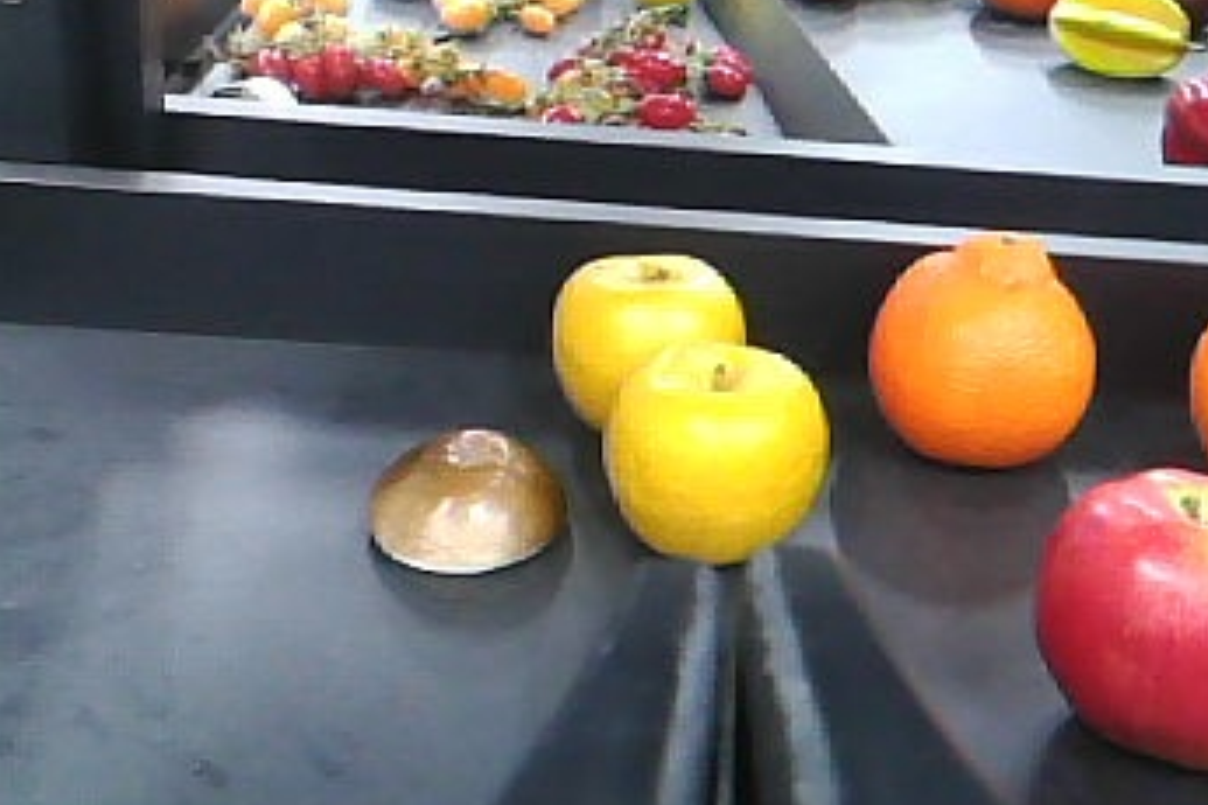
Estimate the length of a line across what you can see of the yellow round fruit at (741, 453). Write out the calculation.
Physical size ≈ 8.3 cm
Edge pixels: (604, 453), (828, 453)
Size in the image = 828 − 604 = 224 px
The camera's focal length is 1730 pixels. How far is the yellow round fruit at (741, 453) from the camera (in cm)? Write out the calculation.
Distance = focal length × physical size / size in the image = 1730 × 8.3 / 224 = 64.1 cm
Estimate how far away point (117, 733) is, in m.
0.525
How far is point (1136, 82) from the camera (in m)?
1.322
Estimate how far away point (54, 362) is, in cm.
74.8
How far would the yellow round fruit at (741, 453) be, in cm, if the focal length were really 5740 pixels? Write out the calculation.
Distance = focal length × physical size / size in the image = 5740 × 8.3 / 224 = 212.7 cm
